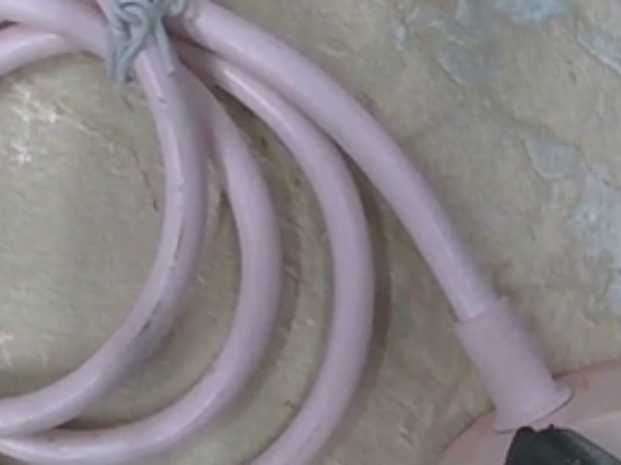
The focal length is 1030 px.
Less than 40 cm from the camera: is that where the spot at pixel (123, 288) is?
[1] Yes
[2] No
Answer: [1] Yes
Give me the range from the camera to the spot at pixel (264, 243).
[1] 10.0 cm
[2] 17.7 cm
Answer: [2] 17.7 cm
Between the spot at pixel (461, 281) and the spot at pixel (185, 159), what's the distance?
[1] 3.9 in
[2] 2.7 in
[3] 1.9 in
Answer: [3] 1.9 in
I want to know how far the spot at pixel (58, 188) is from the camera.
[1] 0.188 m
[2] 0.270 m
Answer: [1] 0.188 m
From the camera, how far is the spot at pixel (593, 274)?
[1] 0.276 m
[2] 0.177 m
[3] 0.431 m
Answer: [2] 0.177 m
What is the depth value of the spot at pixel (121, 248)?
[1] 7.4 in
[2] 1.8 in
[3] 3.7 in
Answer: [1] 7.4 in
